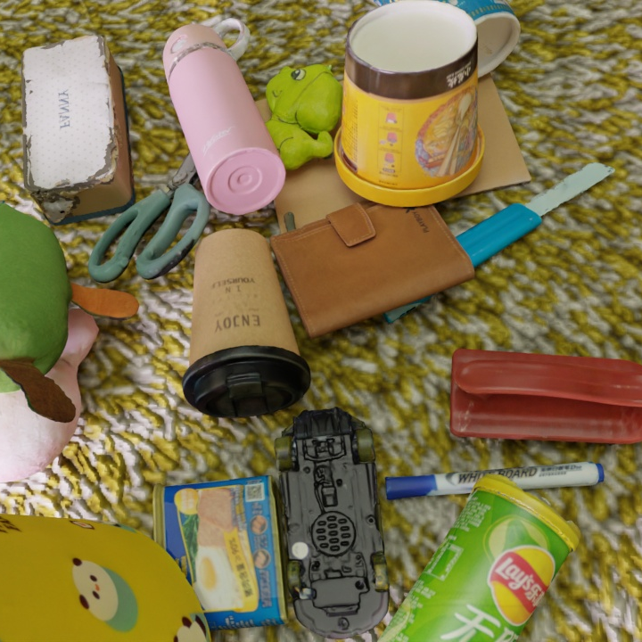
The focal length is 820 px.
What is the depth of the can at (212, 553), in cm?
55.8
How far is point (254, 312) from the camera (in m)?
0.565
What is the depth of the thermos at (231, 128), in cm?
68.8
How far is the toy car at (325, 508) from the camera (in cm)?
56.1
